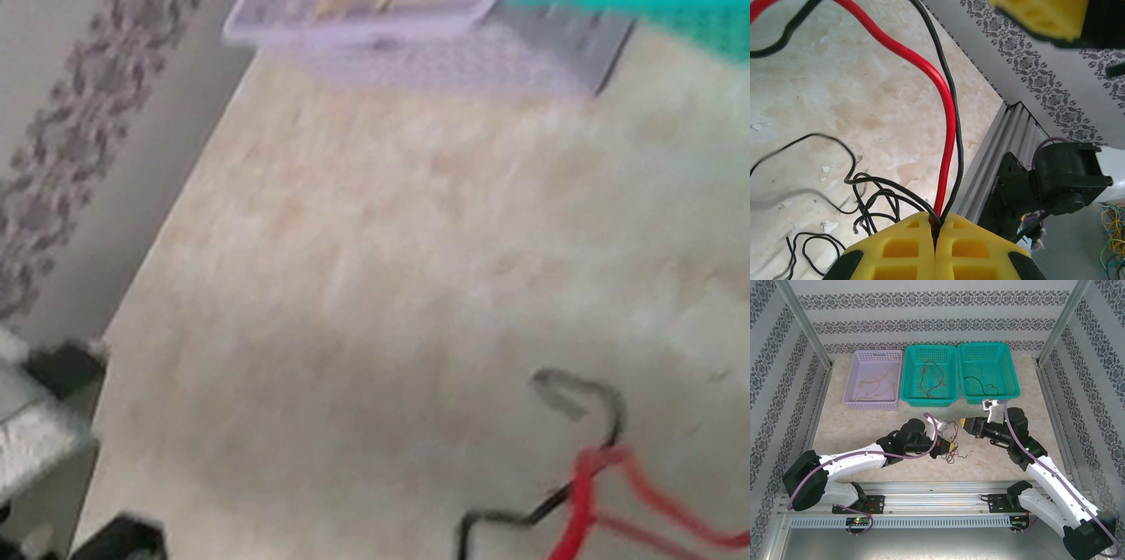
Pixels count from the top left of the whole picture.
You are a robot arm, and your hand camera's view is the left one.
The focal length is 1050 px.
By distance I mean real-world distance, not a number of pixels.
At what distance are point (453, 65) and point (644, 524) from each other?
0.24 meters

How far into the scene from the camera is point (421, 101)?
587 mm

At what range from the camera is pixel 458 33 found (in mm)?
449

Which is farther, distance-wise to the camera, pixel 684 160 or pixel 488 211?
pixel 488 211

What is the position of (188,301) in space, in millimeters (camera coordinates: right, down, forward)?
(-124, 14, 687)

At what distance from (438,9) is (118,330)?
31.9 centimetres

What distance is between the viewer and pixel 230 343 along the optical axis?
621 millimetres

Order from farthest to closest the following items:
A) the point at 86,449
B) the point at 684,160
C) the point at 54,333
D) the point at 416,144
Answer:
the point at 54,333 → the point at 416,144 → the point at 684,160 → the point at 86,449

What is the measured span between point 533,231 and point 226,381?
0.722ft

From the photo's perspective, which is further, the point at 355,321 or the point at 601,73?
the point at 355,321

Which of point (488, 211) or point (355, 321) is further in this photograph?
point (355, 321)

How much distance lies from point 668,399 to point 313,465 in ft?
0.64

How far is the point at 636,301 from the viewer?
0.41 m

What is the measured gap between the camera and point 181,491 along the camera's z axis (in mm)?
585

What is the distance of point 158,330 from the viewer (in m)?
0.70

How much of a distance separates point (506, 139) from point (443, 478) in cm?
17.3

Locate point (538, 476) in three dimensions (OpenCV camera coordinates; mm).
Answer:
(63, 76, 406)

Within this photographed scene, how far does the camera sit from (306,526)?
493 millimetres

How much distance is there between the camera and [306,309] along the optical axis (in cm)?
57.7

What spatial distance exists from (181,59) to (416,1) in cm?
25.5

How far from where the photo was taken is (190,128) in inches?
32.99

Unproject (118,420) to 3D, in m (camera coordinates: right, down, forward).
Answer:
(-0.168, 0.092, 0.681)

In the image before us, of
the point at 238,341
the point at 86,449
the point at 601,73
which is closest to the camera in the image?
the point at 86,449
